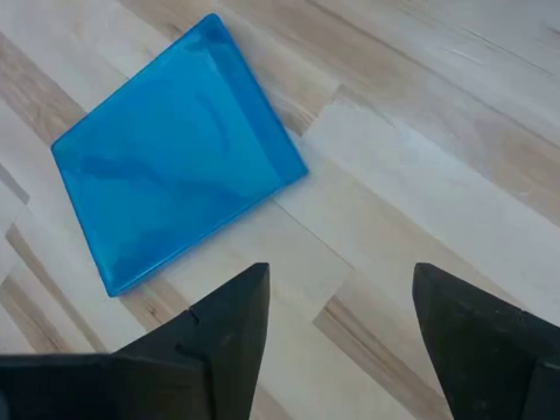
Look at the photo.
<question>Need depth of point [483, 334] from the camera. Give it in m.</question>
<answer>0.068 m.</answer>
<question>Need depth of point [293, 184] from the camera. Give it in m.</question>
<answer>0.249 m.</answer>
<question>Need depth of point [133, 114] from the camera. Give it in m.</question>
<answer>0.299 m.</answer>
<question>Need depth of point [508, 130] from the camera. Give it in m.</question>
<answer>0.204 m.</answer>
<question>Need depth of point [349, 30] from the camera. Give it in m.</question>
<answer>0.244 m.</answer>
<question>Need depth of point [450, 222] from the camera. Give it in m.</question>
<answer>0.210 m.</answer>
